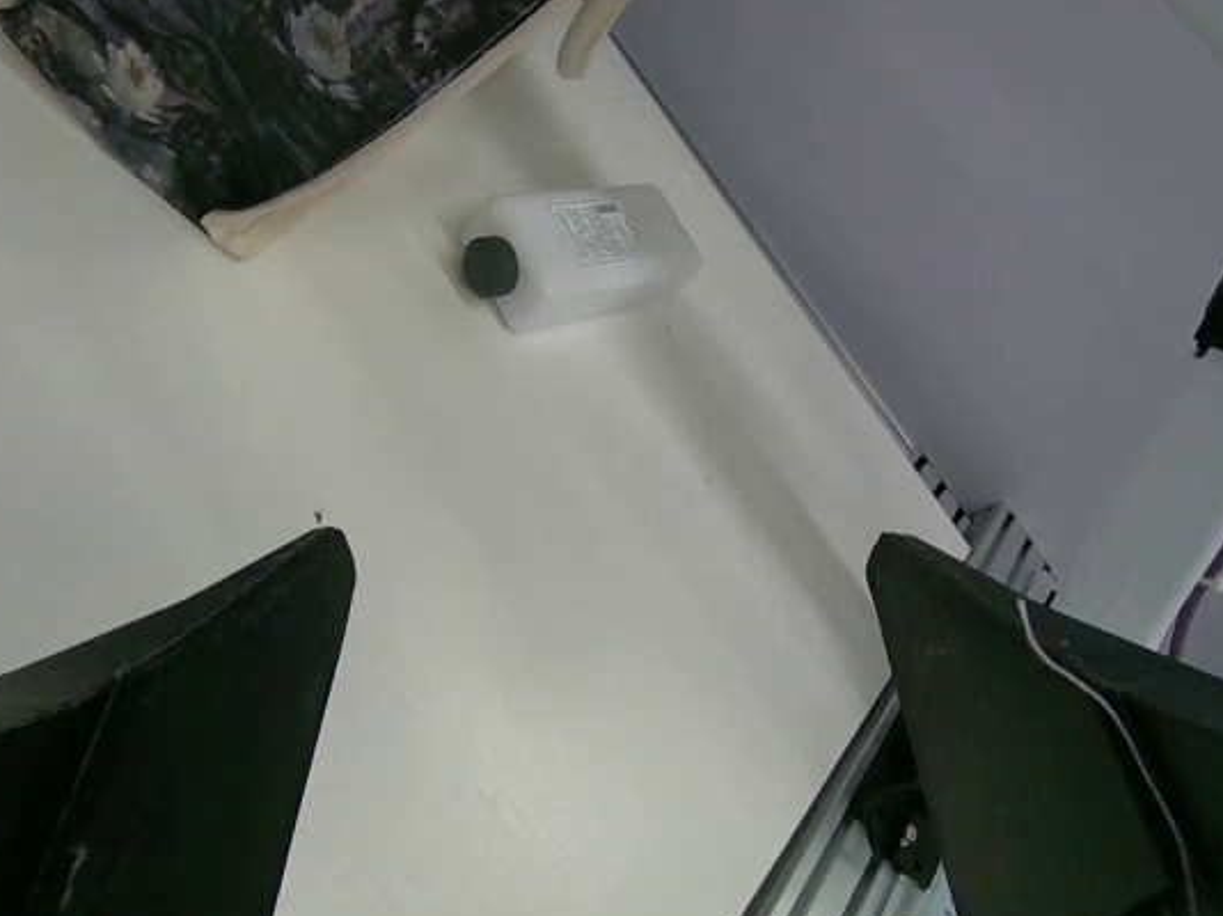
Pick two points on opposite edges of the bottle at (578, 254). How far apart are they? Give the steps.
True size ≈ 7.8 cm
Opposite edges: (565, 194), (592, 314)
Apparent size = √((592 − 565)² + (314 − 194)²) = 123 px
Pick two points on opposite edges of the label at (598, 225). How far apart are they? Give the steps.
True size ≈ 4.5 cm
Opposite edges: (584, 199), (618, 259)
Apparent size = √((618 − 584)² + (259 − 199)²) = 69 px
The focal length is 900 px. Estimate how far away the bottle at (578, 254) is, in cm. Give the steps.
Distance = focal length × true size ÷ apparent size = 900 × 7.8 ÷ 123 = 57.1 cm
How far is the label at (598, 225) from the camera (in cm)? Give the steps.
Distance = focal length × true size ÷ apparent size = 900 × 4.5 ÷ 69 = 58.7 cm
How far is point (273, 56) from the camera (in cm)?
37.1
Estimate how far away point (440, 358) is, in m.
0.505
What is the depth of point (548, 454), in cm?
52.2
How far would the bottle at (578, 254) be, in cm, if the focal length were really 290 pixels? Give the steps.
Distance = focal length × true size ÷ apparent size = 290 × 7.8 ÷ 123 = 18.4 cm
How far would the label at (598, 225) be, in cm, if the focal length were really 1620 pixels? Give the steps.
Distance = focal length × true size ÷ apparent size = 1620 × 4.5 ÷ 69 = 105.7 cm
